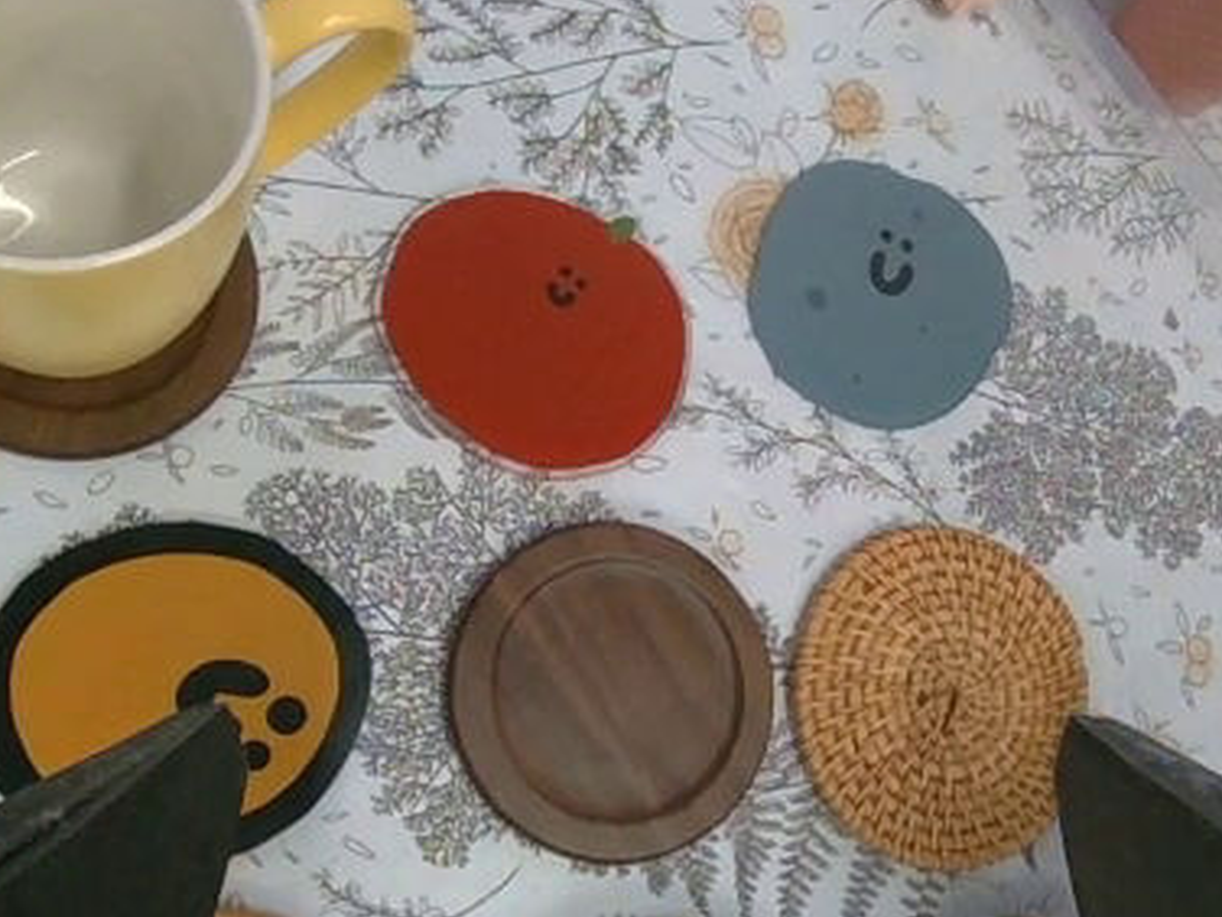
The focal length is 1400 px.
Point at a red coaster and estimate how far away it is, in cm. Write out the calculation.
Position in the image: (528, 304)
Edge pixels: (384, 283), (685, 378)
Span in pixels = sqrt((685 - 384)**2 + (378 - 283)**2) = 316 px
True span ~ 8.6 cm
Distance = focal length * true span / span in pixels = 1400 * 8.6 / 316 = 38.1 cm
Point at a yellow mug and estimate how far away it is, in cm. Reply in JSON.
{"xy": [30, 50], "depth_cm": 30.4}
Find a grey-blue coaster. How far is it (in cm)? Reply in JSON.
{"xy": [882, 271], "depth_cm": 42.5}
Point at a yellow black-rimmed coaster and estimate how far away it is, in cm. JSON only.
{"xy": [173, 612], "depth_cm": 33.8}
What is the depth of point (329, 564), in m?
0.35
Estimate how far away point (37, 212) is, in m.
0.34
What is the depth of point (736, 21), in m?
0.42
